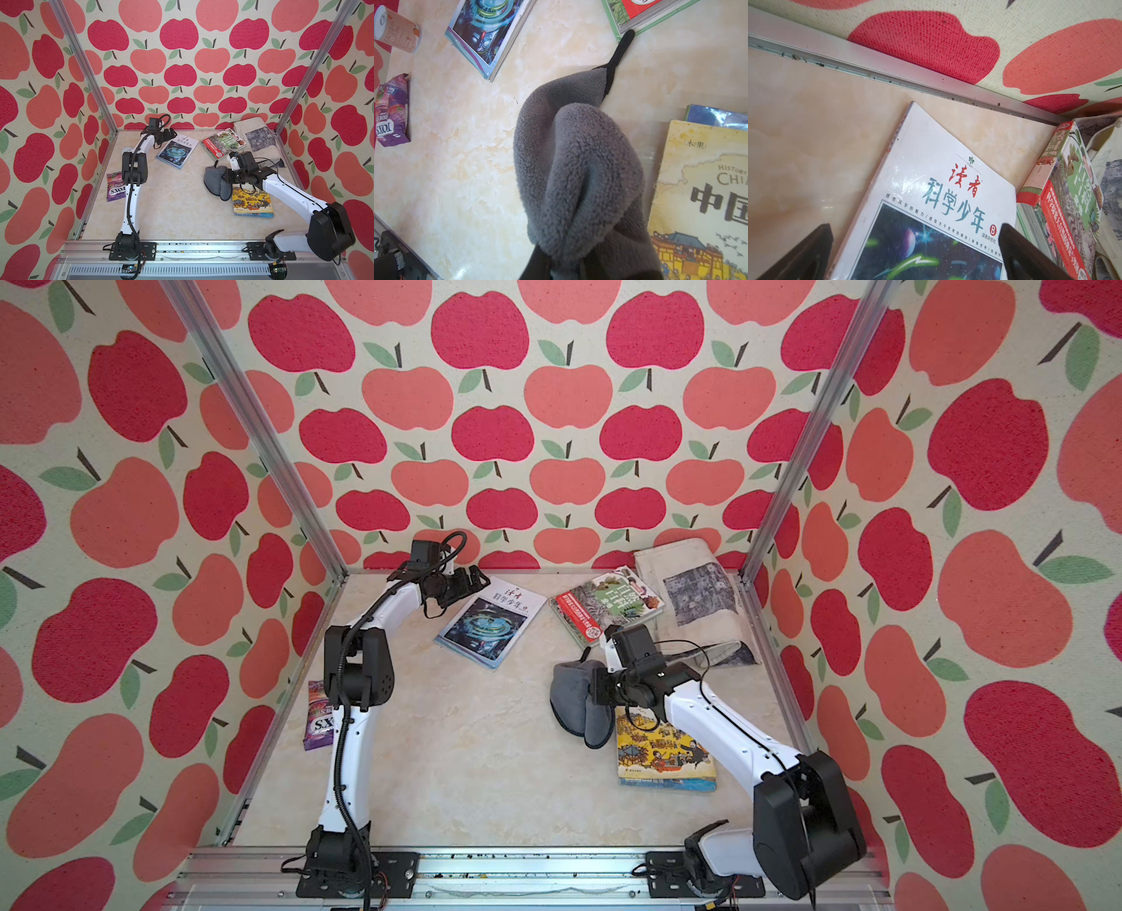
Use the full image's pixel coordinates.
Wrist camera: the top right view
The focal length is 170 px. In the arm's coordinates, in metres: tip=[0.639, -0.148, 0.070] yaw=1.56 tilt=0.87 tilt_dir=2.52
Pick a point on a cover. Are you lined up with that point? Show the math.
Cover: at (938, 196)
Going straight down, the gripper lands at: (881, 214)
Offset right in the picture ≈ 0.058 m
Offset up in the picture ≈ 0.009 m
Picture right, in the arm's axes = (cos(yaw), sin(yaw)) = (cos(1.56), sin(1.56)) = (0.011, 1.000)
Picture up, in the arm's axes = (-sin(yaw), cos(yaw)) = (-1.000, 0.011)
Move = offset right × picture right + offset up × picture up = 0.058 × (0.011, 1.000) + 0.009 × (-1.000, 0.011) = (-0.008, 0.058) m
Target = tip + move = (0.639, -0.148) + (-0.008, 0.058) = (0.631, -0.090) m
Length of the move = √((-0.008)² + 0.058²) = 0.059 m
Lined up (within 0.02 m)? 0.059 ≥ 0.02, so no
